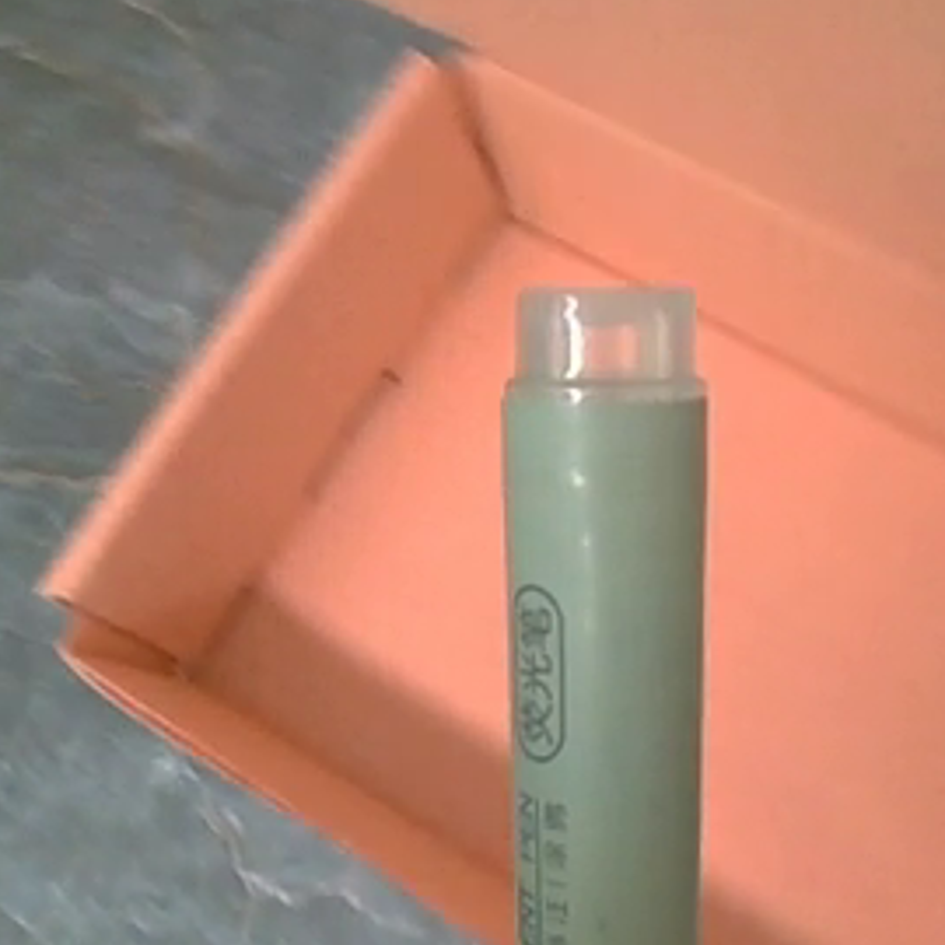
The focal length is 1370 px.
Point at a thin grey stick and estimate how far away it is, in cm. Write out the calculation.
Location: (603, 708)
Edges: (516, 852), (698, 852)
Size in the image = 698 - 516 = 182 px
Actual size ≈ 1.0 cm
Distance from the camera = focal length * actual size / size in the image = 1370 * 1.0 / 182 = 7.5 cm
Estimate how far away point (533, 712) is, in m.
0.076
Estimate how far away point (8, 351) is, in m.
0.250
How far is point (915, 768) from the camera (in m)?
0.217
